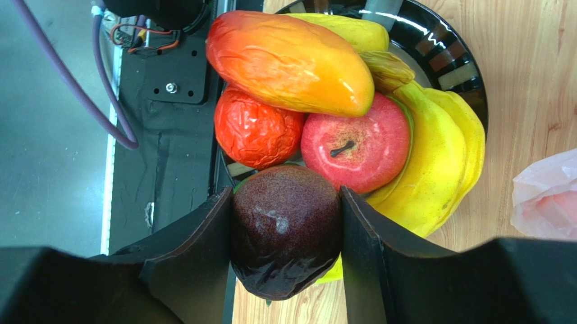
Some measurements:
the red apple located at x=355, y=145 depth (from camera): 19.7 centimetres
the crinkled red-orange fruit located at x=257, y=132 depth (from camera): 21.2 centimetres
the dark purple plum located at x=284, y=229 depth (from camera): 11.2 centimetres
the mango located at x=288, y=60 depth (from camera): 16.6 centimetres
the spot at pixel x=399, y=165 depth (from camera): 20.4 centimetres
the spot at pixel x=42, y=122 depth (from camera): 34.8 centimetres
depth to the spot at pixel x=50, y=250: 3.9 centimetres
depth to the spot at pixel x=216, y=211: 11.1 centimetres
